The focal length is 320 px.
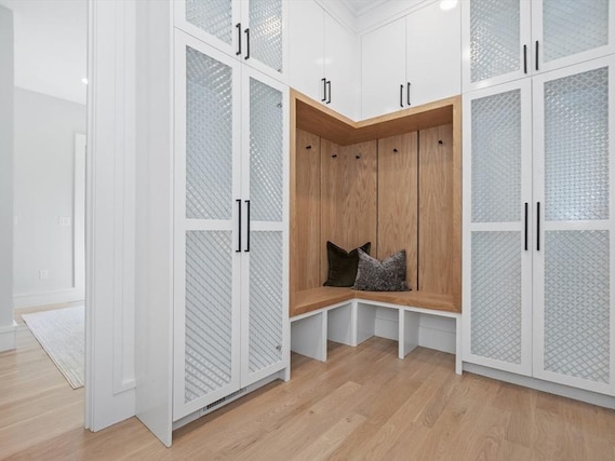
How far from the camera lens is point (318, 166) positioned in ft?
10.1

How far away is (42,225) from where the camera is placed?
4.31 m

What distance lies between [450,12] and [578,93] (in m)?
1.04

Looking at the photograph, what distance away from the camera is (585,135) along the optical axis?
1.79 meters

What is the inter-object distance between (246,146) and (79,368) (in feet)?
6.63

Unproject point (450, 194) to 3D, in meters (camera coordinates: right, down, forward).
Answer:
(1.20, -0.30, 2.65)

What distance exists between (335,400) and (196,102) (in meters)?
1.82

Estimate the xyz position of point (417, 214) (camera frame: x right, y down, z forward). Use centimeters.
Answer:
(99, -14, 282)

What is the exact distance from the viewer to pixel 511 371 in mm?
2002

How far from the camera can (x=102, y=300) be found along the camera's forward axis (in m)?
1.65

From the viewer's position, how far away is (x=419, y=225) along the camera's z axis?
2.81m

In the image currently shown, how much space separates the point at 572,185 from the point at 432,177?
1049 millimetres

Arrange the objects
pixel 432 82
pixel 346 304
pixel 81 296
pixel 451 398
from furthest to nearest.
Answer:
pixel 81 296
pixel 346 304
pixel 432 82
pixel 451 398

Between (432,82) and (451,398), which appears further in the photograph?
(432,82)

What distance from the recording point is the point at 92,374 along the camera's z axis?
1.63 metres

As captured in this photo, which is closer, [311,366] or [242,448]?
[242,448]

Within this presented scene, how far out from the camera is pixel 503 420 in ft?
5.38

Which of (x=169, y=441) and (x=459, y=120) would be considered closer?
(x=169, y=441)

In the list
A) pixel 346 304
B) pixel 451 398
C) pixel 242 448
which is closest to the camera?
pixel 242 448

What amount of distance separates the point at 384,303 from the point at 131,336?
1754 mm

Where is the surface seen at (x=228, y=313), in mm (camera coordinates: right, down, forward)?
(-429, 455, 1752)

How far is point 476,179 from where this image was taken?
2157 millimetres

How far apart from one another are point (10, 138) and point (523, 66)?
13.1 feet
